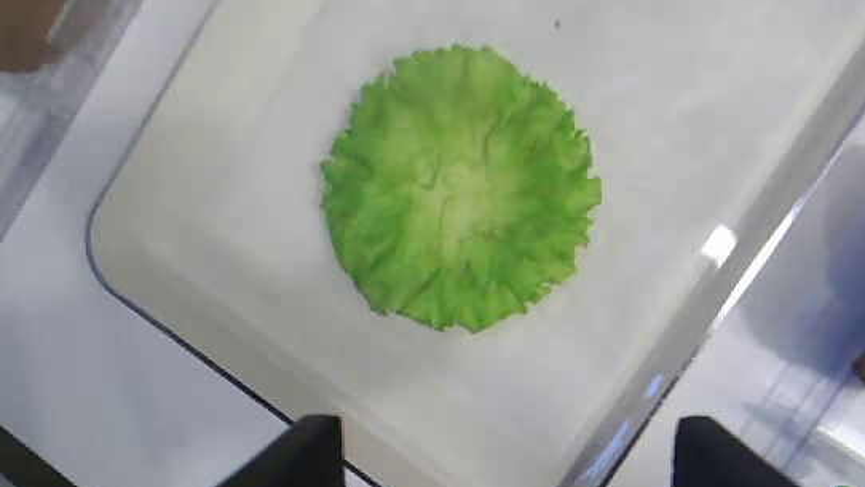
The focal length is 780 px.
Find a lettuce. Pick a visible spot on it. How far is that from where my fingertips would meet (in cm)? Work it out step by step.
Where the fingertips would meet: at (512, 454), depth: about 12.2 cm
Lettuce: at (463, 190), depth: about 32.1 cm
Forward = object depth - fingertip depth = 32.1 - 12.2 = 19.9 cm
Right of the fingertips: about -2.1 cm
Down from the fingertips: about -6.8 cm
Distance = sqrt(forward^2 + right^2 + down^2) = sqrt(19.9^2 + (-2.1)^2 + (-6.8)^2) = 21.1 cm
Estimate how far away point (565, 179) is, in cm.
31.4
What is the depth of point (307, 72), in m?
0.350
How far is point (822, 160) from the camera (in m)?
0.317
